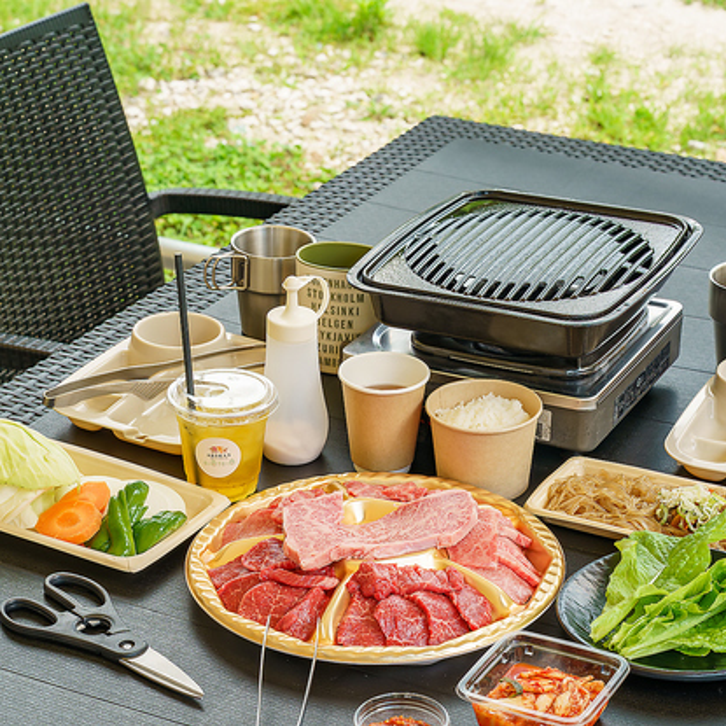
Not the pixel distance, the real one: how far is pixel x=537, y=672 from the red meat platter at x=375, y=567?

roughly 0.16 m

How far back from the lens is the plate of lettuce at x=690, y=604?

Roughly 1.28 m.

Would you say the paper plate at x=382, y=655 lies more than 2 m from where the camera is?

No

